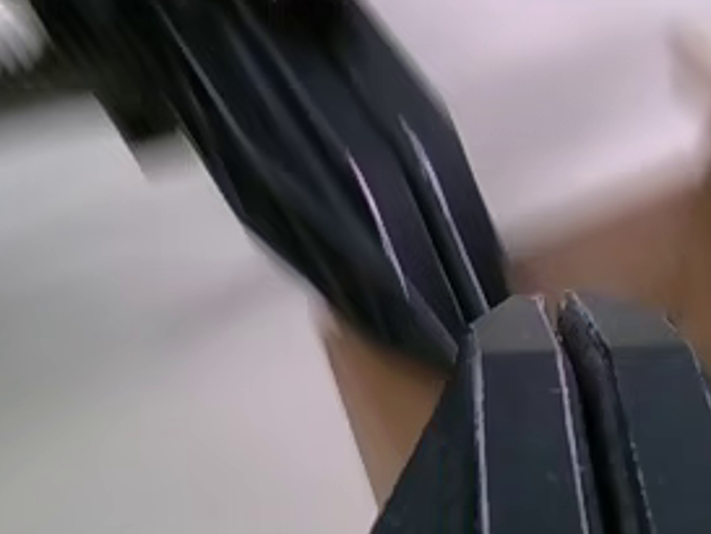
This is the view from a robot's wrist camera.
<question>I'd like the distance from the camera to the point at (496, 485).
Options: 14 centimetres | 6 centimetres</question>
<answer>6 centimetres</answer>
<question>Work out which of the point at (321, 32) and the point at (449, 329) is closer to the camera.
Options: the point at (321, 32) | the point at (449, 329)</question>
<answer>the point at (449, 329)</answer>
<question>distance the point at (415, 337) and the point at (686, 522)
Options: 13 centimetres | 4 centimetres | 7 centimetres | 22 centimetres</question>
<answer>7 centimetres</answer>
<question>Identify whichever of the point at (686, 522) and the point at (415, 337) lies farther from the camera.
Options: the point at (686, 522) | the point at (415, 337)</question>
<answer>the point at (415, 337)</answer>
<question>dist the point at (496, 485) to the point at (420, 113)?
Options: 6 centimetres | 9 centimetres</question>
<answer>9 centimetres</answer>
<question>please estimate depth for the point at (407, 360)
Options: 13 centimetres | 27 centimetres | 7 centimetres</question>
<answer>13 centimetres</answer>
